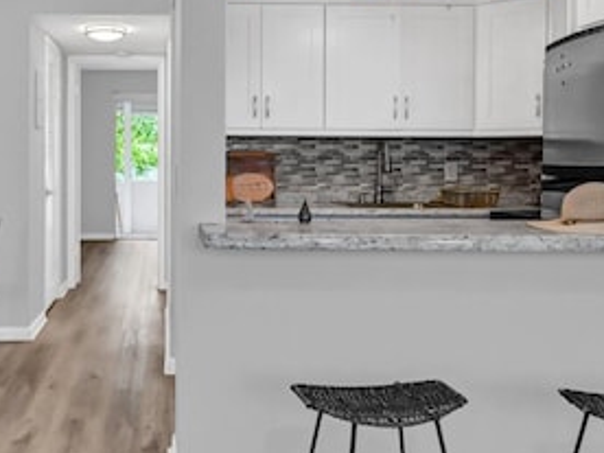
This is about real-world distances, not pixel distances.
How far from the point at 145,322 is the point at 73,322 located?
533mm

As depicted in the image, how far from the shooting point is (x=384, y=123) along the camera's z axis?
16.5 feet

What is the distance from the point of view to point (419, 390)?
2156 millimetres

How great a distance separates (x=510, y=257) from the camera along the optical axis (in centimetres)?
240

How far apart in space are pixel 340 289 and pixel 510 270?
50 centimetres

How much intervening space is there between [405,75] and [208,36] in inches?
116

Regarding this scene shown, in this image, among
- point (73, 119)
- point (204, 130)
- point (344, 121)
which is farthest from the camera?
point (73, 119)

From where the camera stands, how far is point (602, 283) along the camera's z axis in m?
2.45

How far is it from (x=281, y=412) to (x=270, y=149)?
10.3ft

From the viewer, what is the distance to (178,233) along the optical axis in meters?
2.32

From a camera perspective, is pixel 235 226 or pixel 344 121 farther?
pixel 344 121

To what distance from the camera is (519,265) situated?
2.41 m

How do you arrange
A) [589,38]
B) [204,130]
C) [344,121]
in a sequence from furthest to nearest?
[344,121] > [589,38] > [204,130]

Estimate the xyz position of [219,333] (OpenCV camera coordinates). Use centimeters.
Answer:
(-24, 31, 230)

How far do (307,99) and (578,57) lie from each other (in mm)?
1929

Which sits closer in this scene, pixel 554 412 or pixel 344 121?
pixel 554 412

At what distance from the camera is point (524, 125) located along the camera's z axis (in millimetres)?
4939

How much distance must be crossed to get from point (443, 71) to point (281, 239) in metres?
3.20

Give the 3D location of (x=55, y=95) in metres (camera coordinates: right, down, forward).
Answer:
(-2.04, -1.09, 6.41)

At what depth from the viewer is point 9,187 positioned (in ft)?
16.6

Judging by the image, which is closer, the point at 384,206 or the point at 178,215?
the point at 178,215

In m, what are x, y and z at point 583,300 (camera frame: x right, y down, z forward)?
(0.80, 0.21, 2.44)

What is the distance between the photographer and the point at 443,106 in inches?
199
